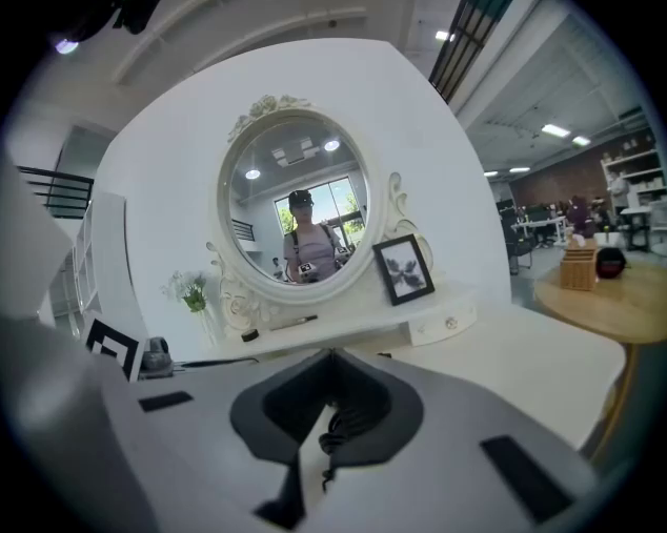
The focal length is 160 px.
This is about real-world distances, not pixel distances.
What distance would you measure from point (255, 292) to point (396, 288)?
15.36 inches

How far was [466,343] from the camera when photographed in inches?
9.65

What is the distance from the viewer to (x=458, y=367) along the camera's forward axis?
0.202 meters

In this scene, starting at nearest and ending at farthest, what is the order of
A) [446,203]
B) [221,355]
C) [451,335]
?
[451,335] < [221,355] < [446,203]

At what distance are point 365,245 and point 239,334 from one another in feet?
1.543

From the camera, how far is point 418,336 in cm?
29.9

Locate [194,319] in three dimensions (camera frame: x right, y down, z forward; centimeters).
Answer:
(-47.0, 17.6, 42.0)

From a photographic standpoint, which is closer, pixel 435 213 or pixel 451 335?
pixel 451 335

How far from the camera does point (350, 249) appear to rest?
1.417 feet

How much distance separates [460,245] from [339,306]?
392 millimetres

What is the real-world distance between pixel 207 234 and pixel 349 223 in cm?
44.4

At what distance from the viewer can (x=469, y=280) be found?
1.269 ft

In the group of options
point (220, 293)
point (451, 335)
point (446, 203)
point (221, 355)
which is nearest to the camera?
point (451, 335)

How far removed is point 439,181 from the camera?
1.259 ft

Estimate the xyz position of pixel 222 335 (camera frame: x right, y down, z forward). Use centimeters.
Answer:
(-38.2, 23.8, 45.7)

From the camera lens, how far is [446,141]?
38.1 cm

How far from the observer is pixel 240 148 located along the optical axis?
42.7 cm

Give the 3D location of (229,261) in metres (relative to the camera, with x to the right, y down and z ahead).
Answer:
(-0.309, -0.016, 0.427)

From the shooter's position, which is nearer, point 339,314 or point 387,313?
point 387,313

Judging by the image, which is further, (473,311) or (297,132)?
(297,132)

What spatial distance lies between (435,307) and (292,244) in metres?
0.391

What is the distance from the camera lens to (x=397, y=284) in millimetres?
356

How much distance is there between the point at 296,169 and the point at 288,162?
39 millimetres
